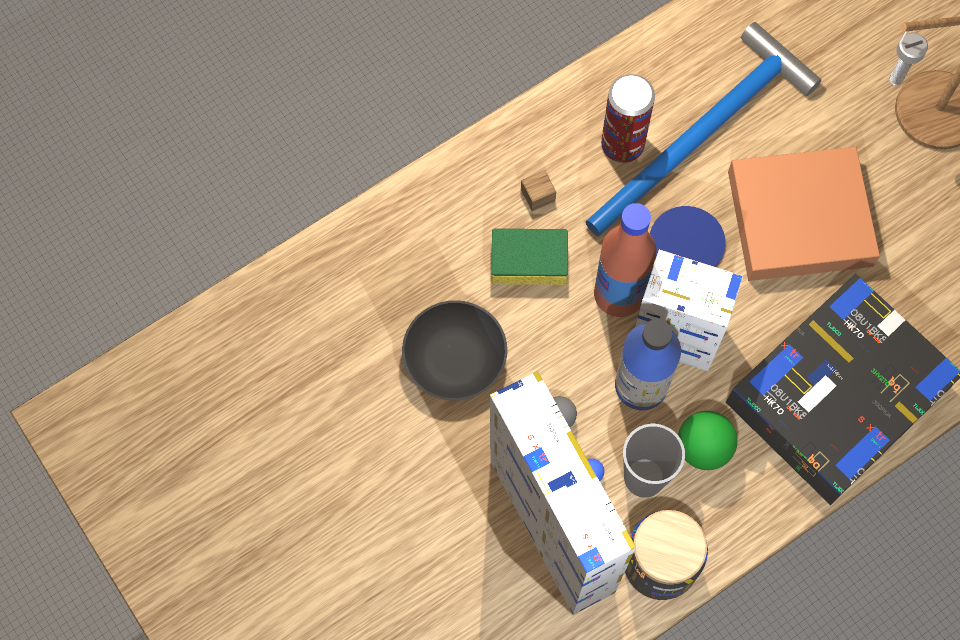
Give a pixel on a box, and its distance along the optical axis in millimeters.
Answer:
(843, 388), 1730 millimeters

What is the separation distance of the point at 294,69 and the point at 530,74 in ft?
1.451

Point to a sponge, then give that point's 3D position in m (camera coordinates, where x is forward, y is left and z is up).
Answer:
[530,256], at (1.811, -0.059, 0.074)

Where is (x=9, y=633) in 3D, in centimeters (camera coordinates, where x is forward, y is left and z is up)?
(258.3, 78.0, -52.0)

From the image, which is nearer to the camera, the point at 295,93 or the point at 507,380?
the point at 507,380

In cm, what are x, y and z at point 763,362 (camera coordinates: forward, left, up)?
(174.1, -31.7, -4.7)

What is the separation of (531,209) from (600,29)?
3.838ft

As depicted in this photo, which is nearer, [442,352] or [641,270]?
[641,270]

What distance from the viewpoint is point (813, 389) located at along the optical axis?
1730 mm

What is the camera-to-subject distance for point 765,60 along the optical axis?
6.260 ft

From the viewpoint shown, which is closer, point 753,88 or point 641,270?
point 641,270

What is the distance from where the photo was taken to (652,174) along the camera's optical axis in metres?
1.854

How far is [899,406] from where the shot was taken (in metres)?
1.723

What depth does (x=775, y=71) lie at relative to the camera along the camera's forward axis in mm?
1903

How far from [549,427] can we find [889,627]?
1.299m

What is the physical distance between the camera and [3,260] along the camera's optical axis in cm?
280.1

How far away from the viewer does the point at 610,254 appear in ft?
5.527

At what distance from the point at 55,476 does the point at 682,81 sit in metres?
0.884

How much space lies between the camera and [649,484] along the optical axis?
165.3cm
